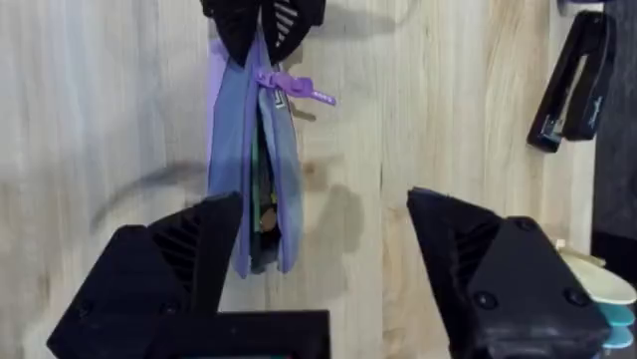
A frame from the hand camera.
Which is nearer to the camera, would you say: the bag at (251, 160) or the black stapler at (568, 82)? The bag
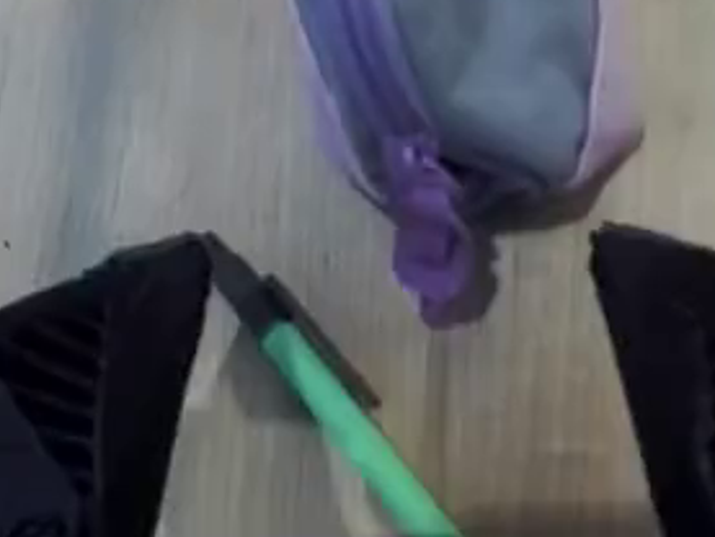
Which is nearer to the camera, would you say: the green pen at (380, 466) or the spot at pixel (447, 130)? The spot at pixel (447, 130)
